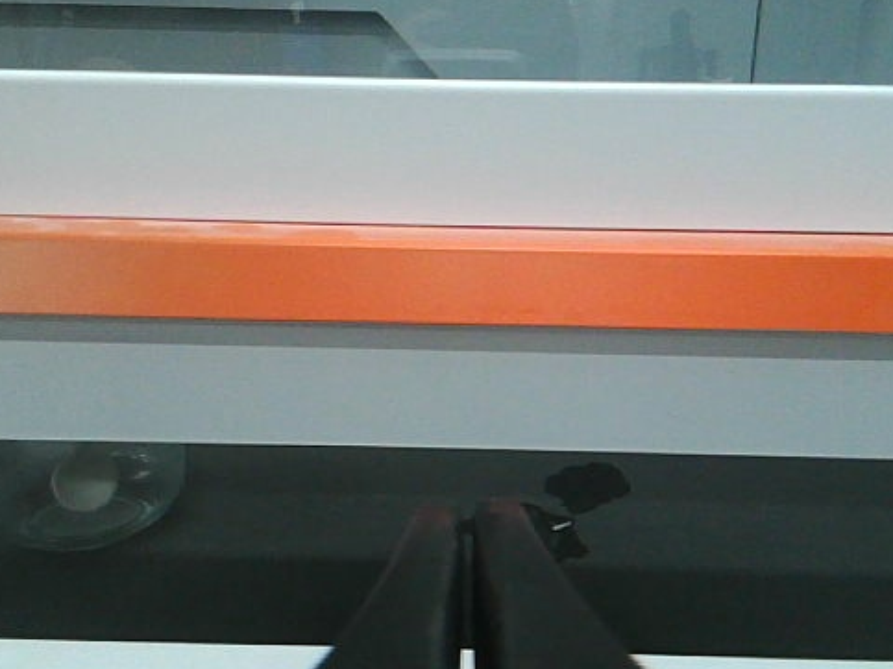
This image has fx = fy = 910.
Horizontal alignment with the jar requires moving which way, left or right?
left
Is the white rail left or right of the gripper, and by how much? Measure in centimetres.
0.2 to the right
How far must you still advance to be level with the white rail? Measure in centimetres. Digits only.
11.8
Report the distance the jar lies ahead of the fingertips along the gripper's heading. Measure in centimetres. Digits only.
24.9
